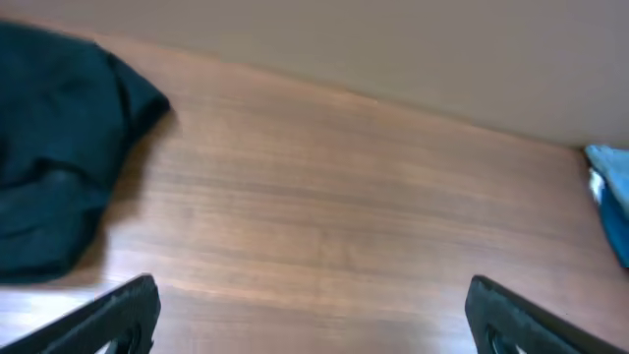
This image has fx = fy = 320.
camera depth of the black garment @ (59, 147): 12.4 in
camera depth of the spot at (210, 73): 20.5 in
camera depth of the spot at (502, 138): 25.0 in
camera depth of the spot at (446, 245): 18.2 in
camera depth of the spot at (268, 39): 20.0 in
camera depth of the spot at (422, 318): 15.4 in
